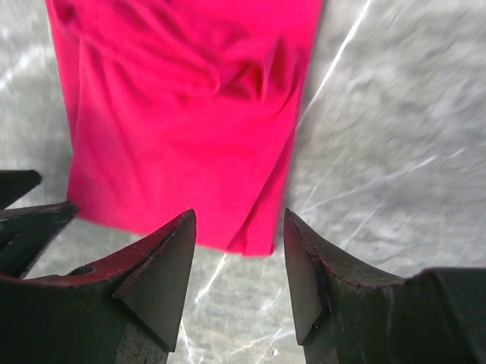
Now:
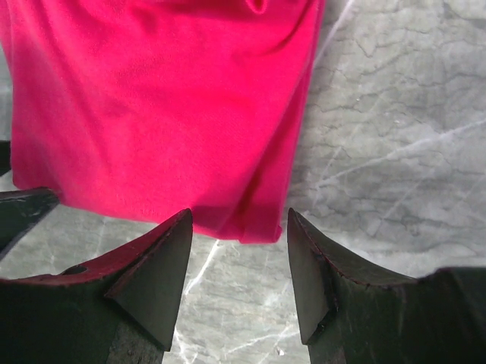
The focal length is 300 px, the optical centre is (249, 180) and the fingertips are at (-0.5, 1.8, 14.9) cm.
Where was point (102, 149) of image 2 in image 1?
[142, 183]
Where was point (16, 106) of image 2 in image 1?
[76, 150]
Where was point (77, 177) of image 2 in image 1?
[119, 204]
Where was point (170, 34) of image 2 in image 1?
[198, 108]
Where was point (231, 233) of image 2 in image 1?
[236, 249]
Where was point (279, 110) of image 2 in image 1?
[273, 158]
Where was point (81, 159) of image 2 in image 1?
[124, 191]
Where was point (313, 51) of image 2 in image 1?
[296, 119]
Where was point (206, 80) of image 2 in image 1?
[222, 138]
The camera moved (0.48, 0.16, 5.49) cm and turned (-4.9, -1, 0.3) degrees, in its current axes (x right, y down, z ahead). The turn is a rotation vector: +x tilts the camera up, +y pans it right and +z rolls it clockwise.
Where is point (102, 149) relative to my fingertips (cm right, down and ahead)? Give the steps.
Match in image 1: (142, 183)
Lens distortion: small
Without the rotation = (142, 183) rotated by (4.9, 1, -0.3) degrees = (148, 158)
Shift in x = 148 - 102 = 46 px
Pixels from centre = 148 - 249 = -101 px
Depth = (focal length * move right - pixels from centre * move ahead) / shift = (300 * 0.48 - (-101) * 5.49) / 46 = (144 - (-554.49)) / 46 = 698.49 / 46 = 15.2 cm
Right of the camera = (x - centre x) * depth / focal length = (102 - 249) * 15.2 / 300 = -7.4 cm
Down from the camera = (y - centre y) * depth / focal length = (149 - 180) * 15.2 / 300 = -1.6 cm
From the fingertips = (right, down, depth) - fingertips = (-7.4, -1.6, 15.2) - (-0.5, 1.8, 14.9) = (-6.9, -3.4, 0.3) cm
Between the fingers? no
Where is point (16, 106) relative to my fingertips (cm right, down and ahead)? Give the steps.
Match in image 1: (76, 150)
Lens distortion: small
Without the rotation = (76, 150) rotated by (4.9, 1, -0.3) degrees = (81, 125)
Shift in x = 81 - 16 = 65 px
Pixels from centre = 81 - 249 = -168 px
Depth = (focal length * move right - pixels from centre * move ahead) / shift = (300 * 0.48 - (-168) * 5.49) / 65 = (144 - (-922.32)) / 65 = 1066.32 / 65 = 16.4 cm
Right of the camera: about -12.9 cm
Down from the camera: about -4.1 cm
From the fingertips = (right, down, depth) - fingertips = (-12.9, -4.1, 16.4) - (-0.5, 1.8, 14.9) = (-12.4, -5.9, 1.5) cm
Between the fingers? no
